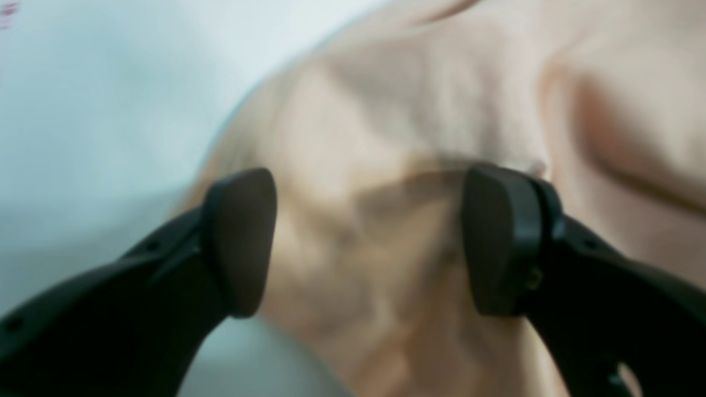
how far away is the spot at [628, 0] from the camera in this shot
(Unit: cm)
11.6 cm or so.
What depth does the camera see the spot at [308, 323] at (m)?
Depth: 0.102 m.
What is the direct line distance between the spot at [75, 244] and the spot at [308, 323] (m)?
Around 0.094 m, point to point.
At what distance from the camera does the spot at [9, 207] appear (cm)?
Close to 13.9 cm.
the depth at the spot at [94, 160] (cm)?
Around 13.5 cm.
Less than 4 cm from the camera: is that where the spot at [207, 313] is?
no
